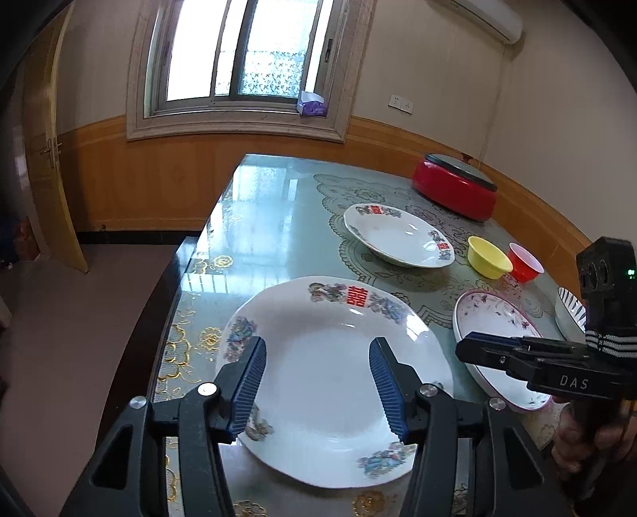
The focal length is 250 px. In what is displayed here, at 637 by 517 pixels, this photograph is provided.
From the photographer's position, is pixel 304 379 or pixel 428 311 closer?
pixel 304 379

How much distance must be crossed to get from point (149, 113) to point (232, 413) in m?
1.79

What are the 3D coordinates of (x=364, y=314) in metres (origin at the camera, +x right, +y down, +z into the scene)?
(0.049, 0.038, 0.247)

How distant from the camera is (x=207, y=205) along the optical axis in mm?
1439

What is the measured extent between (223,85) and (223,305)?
1.52 m

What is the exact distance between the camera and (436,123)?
1.27 metres

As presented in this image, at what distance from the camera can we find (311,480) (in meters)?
0.11

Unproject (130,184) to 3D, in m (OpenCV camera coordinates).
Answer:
(-1.265, -0.633, 1.214)

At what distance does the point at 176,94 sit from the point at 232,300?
165.5cm

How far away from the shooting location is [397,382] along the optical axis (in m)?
0.08

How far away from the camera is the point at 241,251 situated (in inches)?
13.25

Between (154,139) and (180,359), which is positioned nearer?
(180,359)

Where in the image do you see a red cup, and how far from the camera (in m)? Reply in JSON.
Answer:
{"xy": [524, 263], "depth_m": 0.407}

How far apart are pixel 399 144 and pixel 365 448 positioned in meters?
1.64

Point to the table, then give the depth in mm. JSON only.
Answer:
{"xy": [259, 223], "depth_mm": 405}

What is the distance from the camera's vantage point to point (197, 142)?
1.17 m

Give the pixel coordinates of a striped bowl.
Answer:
(569, 314)

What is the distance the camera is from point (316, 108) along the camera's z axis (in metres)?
1.17

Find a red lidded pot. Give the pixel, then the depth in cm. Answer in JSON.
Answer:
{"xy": [454, 187], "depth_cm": 64.0}

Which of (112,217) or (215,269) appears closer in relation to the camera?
(215,269)

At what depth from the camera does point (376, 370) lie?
0.11 m
